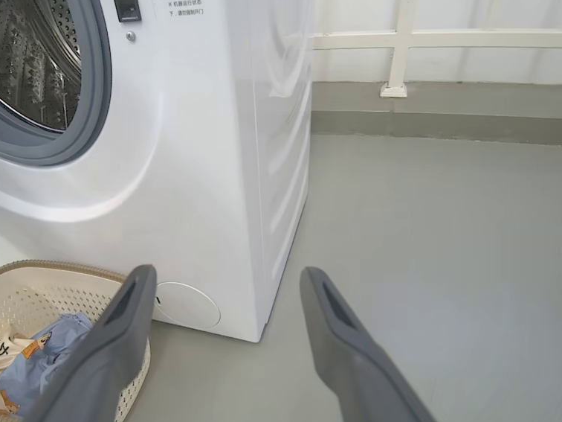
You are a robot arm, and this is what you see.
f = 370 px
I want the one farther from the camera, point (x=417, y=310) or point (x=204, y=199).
point (x=417, y=310)

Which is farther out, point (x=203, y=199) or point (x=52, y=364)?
point (x=52, y=364)

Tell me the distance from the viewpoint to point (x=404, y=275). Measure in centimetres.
65.7 cm

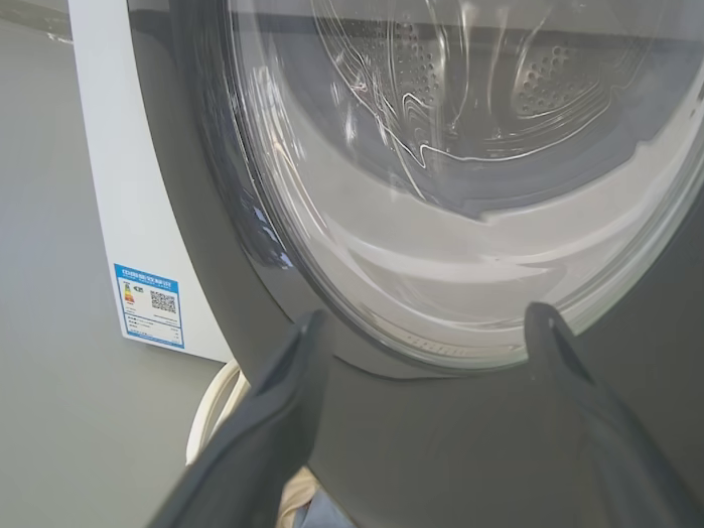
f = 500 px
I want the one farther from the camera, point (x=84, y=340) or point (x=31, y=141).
point (x=31, y=141)

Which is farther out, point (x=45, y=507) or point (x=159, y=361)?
point (x=159, y=361)

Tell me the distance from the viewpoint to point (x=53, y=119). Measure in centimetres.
97.9 cm

